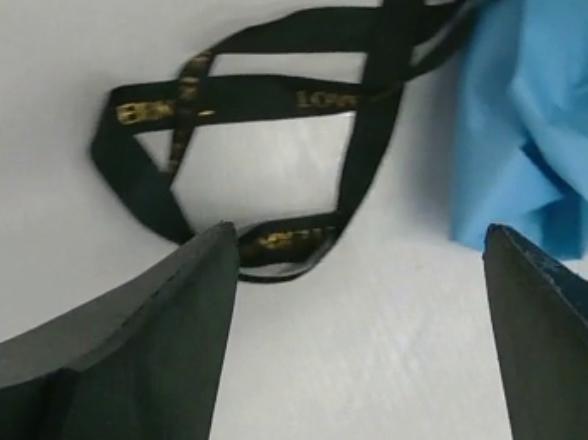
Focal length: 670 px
**What is the depth value of the paper at (568,67)?**
0.296m

**Let me know whether the point at (488,219) is farther from the camera than 0.1m.**
yep

**What's the range from the camera to the point at (415,379)?**
0.370m

**What's the distance from my viewpoint to the point at (208,246)?**
0.131m

**Depth reading at the point at (503,116)?**
0.296m

**How much is the distance from the point at (503,116) to the paper at (568,67)?**
0.040m

**How far into the scene is the point at (368,104), counting from the camera?**
0.353m

